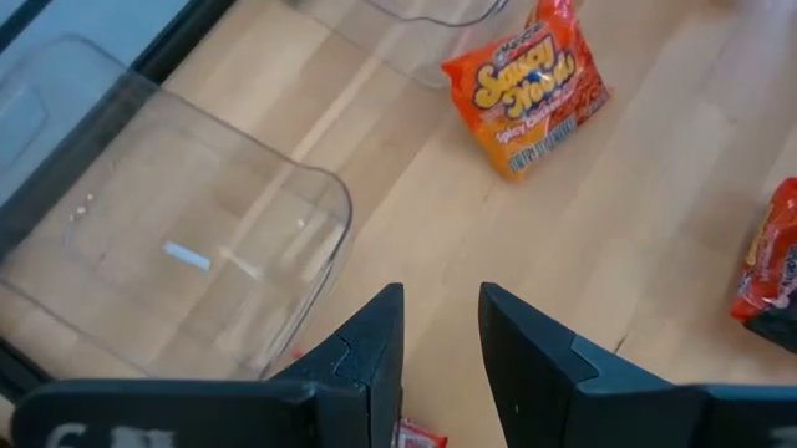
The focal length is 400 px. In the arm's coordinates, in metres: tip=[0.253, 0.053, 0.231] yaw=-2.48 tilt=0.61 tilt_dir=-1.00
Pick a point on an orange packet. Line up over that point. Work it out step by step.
Orange packet: at (529, 80)
Spot straight below the gripper: (398, 322)
Offset right in the picture ≈ 0.102 m
Offset up in the picture ≈ 0.187 m
Picture right, in the arm's axes = (cos(yaw), sin(yaw)) = (cos(-2.48), sin(-2.48)) = (-0.789, -0.614)
Picture up, in the arm's axes = (-sin(yaw), cos(yaw)) = (0.614, -0.789)
Move = offset right · picture right + offset up · picture up = 0.102 · (-0.789, -0.614) + 0.187 · (0.614, -0.789) = (0.034, -0.210) m
New position = tip + move = (0.253, 0.053) + (0.034, -0.210) = (0.287, -0.157) m
Length of the move = √(0.034² + (-0.210)²) = 0.213 m
Lined up before the move (within 0.02 m)? 0.213 ≥ 0.02, so no
